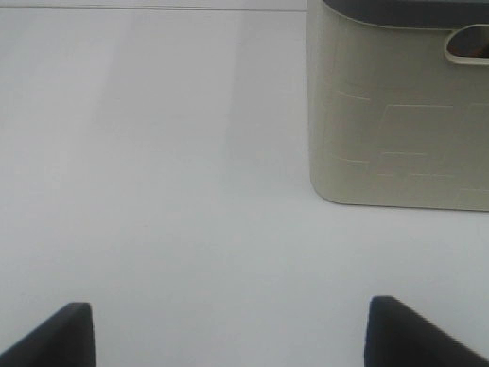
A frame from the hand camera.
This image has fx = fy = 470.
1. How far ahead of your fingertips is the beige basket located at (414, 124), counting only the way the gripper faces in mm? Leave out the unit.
260
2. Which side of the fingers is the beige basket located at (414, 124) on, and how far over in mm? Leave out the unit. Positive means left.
-150
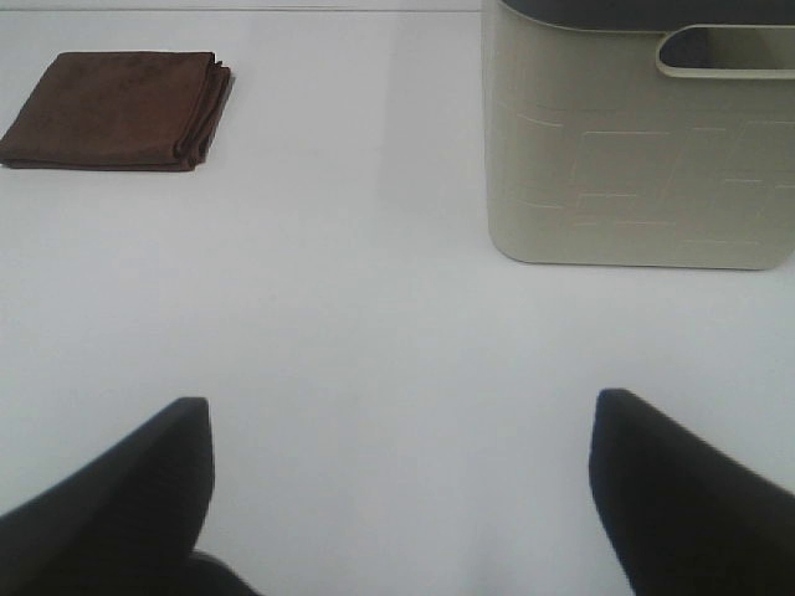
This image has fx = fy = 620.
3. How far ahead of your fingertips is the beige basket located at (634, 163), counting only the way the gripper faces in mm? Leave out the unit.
265
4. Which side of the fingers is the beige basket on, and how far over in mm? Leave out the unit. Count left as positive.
-145
